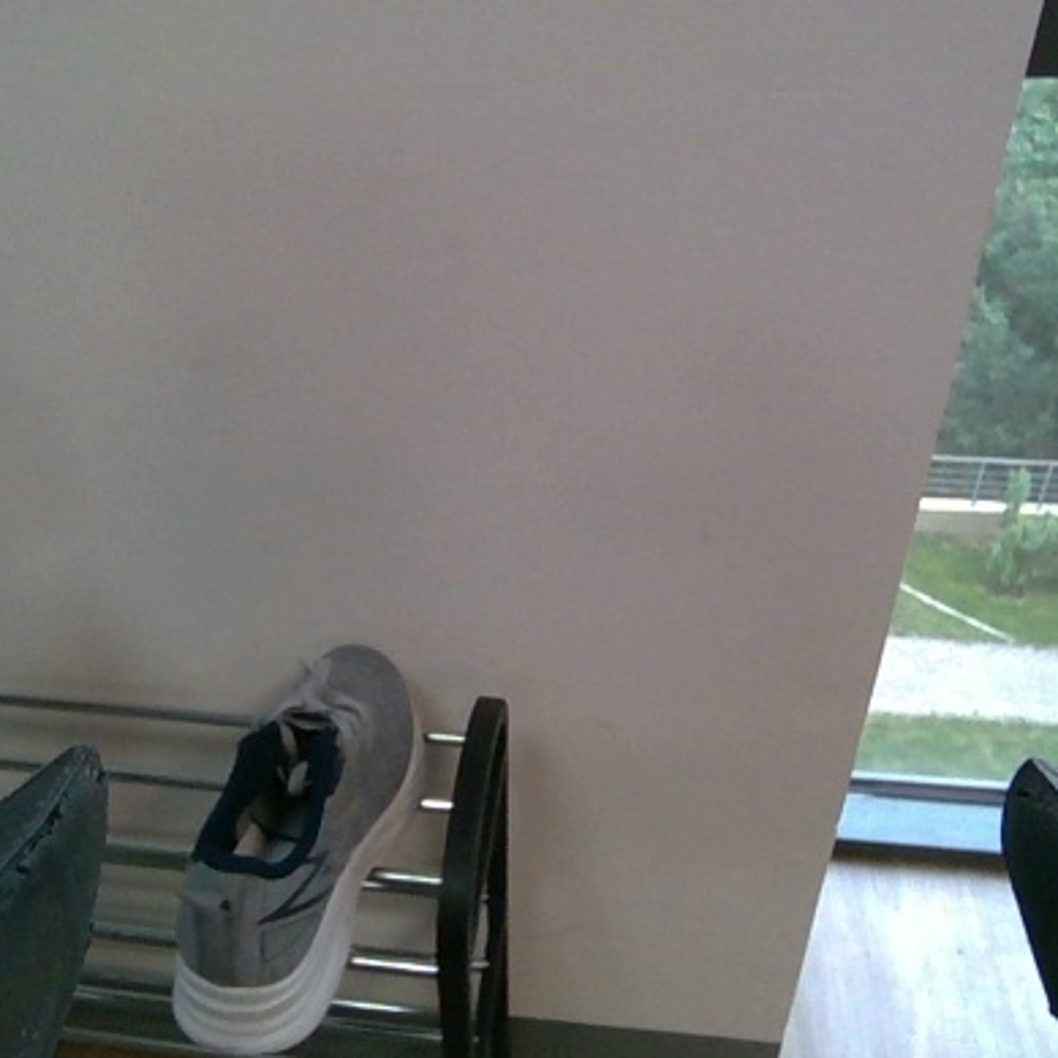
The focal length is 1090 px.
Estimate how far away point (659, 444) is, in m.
0.582
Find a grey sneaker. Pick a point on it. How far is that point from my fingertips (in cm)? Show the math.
Where the fingertips would meet: at (553, 786), depth ≈ 10.0 cm
Grey sneaker: at (319, 790), depth ≈ 55.8 cm
Forward = object depth - fingertip depth = 55.8 - 10.0 = 45.8 cm
Right of the fingertips ≈ -8.4 cm
Down from the fingertips ≈ 10.5 cm
Total distance = √(forward² + right² + down²) = √(45.8² + (-8.4)² + 10.5²) = 47.7 cm
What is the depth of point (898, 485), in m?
0.579
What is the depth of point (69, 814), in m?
0.090
